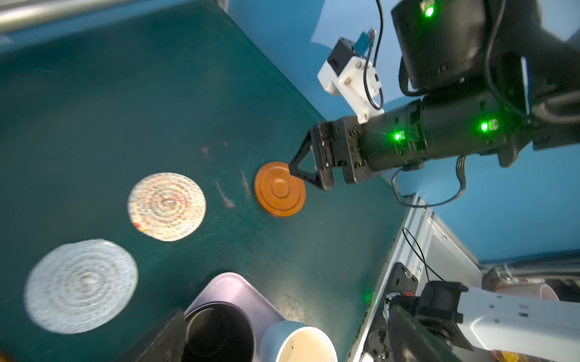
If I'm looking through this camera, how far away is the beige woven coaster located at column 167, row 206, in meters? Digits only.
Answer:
0.316
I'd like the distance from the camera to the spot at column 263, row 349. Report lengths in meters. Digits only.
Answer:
0.282
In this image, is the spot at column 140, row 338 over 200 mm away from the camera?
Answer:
Yes
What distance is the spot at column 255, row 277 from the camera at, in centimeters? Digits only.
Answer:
34.1
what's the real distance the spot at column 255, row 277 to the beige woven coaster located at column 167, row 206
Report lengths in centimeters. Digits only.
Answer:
17.6
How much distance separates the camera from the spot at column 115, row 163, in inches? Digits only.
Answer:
12.3
